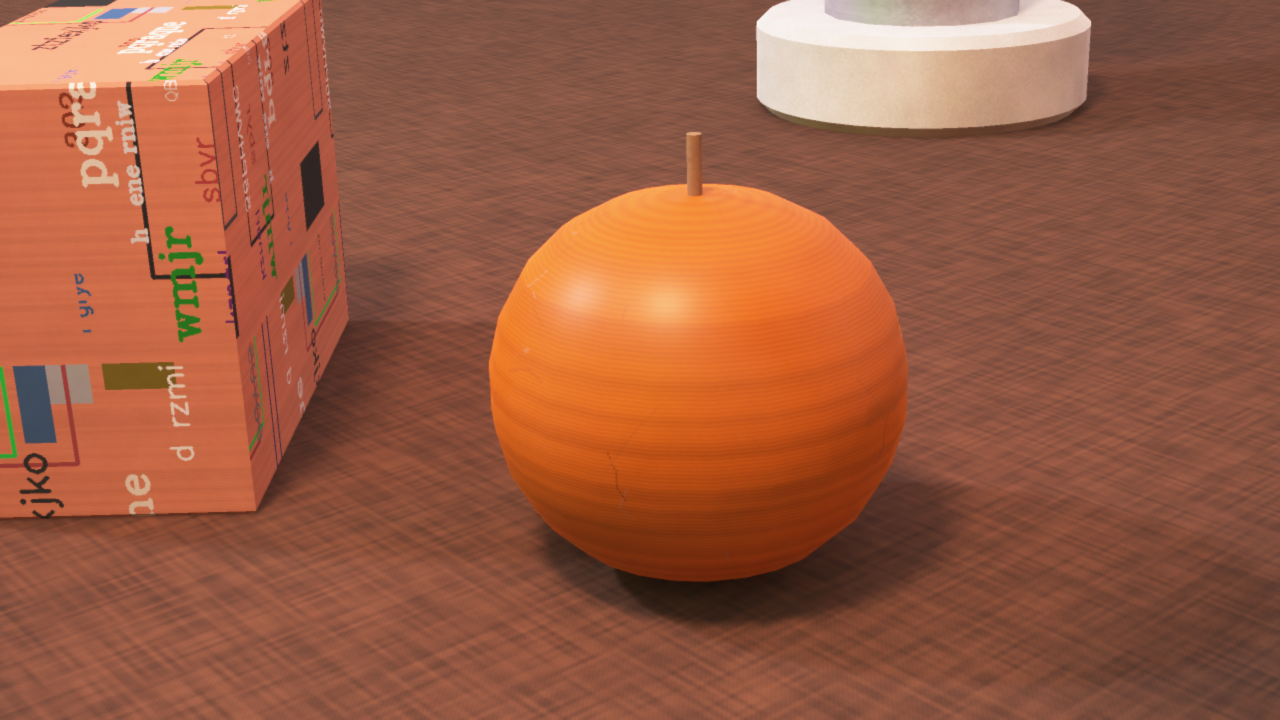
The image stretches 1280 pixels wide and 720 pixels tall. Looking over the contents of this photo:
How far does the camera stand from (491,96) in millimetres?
689

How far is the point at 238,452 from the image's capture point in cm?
31.9

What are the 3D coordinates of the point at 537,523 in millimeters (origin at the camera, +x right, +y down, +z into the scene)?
(-19, 30, 316)

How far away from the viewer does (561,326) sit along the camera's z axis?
0.873ft

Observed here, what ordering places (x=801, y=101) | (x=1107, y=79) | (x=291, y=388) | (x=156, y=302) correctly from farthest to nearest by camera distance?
(x=1107, y=79) → (x=801, y=101) → (x=291, y=388) → (x=156, y=302)

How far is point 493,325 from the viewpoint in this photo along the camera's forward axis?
423mm

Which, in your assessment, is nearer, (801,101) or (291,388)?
(291,388)

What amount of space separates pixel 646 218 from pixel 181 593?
0.10 metres

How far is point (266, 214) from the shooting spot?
33.8 cm

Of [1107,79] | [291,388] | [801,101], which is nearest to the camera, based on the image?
[291,388]

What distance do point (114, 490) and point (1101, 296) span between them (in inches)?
9.63

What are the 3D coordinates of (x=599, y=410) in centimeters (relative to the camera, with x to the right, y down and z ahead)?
(-0.6, 0.8, 26.1)

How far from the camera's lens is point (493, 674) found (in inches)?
10.48

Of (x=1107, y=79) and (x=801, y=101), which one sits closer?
(x=801, y=101)

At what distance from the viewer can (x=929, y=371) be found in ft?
1.26

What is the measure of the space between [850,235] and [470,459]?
0.18 meters

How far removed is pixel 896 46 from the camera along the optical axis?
589 millimetres

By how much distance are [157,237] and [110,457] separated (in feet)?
0.15

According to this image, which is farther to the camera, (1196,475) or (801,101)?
(801,101)

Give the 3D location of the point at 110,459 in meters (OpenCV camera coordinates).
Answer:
(-0.099, 0.019, 0.319)

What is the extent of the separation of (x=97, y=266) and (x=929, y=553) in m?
0.16

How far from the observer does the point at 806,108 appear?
614 mm

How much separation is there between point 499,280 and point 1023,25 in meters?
0.25
